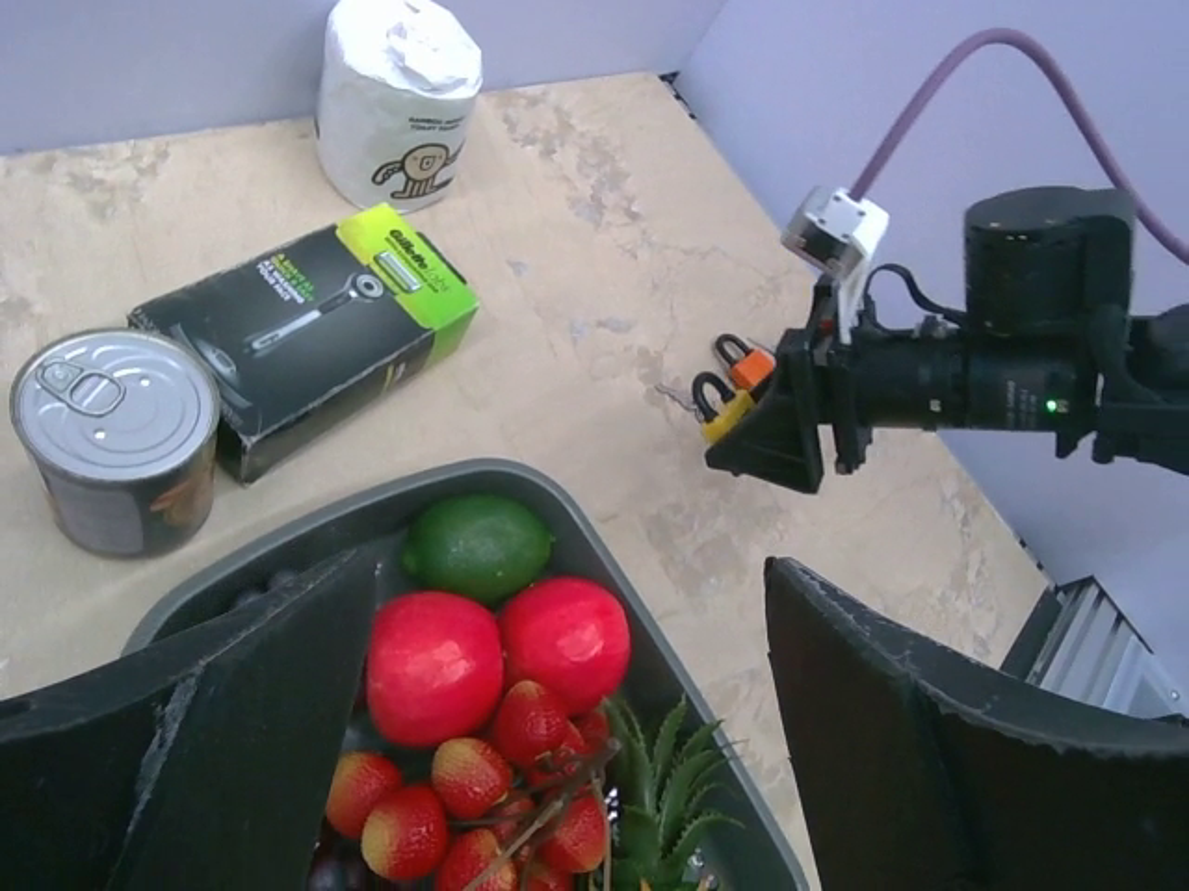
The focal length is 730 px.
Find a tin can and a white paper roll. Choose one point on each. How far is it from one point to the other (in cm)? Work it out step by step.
Tin can: pixel (112, 440), depth ~ 29.7 cm
White paper roll: pixel (394, 97), depth ~ 46.3 cm
Difference in the image plane ~ 23.4 cm
Depth difference = 46.3 - 29.7 = 16.6 cm
Straight-line distance = sqrt(difference in the image plane**2 + depth difference**2) = sqrt(23.4**2 + 16.6**2) = 28.7 cm
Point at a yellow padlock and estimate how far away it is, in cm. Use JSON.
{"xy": [729, 418], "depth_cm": 48.3}
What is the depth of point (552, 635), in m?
0.386
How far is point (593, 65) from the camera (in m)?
0.745
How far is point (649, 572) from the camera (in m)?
0.521
